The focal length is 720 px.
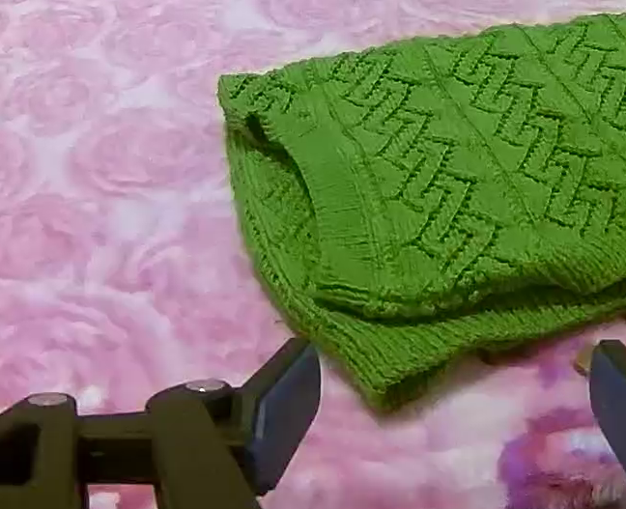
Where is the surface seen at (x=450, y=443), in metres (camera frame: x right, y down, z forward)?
(0.055, 0.079, 0.291)

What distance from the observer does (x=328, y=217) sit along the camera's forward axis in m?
0.37

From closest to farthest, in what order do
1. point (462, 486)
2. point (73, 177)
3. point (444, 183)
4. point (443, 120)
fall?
point (462, 486), point (444, 183), point (443, 120), point (73, 177)

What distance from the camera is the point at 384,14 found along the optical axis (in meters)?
0.62

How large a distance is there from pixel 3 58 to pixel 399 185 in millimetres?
500

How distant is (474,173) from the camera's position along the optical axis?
37.4cm

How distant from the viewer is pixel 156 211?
44.2cm

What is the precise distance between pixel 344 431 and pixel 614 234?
157 mm

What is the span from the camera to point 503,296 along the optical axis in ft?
1.07

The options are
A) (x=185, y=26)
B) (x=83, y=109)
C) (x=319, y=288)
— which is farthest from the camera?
(x=185, y=26)

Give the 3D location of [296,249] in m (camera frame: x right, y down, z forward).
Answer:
(-0.009, -0.002, 0.371)

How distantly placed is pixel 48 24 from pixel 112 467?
732mm

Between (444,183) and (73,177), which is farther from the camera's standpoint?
(73,177)

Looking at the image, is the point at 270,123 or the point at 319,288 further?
the point at 270,123

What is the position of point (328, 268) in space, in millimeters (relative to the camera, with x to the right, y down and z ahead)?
(7, 7, 342)

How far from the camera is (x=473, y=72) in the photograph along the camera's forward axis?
44.5cm

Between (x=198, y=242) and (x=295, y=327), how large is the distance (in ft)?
0.32

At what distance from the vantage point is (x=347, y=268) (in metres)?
0.34

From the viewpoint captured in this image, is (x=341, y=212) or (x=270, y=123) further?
(x=270, y=123)

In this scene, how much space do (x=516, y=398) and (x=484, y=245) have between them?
0.243 ft

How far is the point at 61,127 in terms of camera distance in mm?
553

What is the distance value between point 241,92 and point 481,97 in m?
0.16

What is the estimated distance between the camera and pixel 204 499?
7.8 centimetres
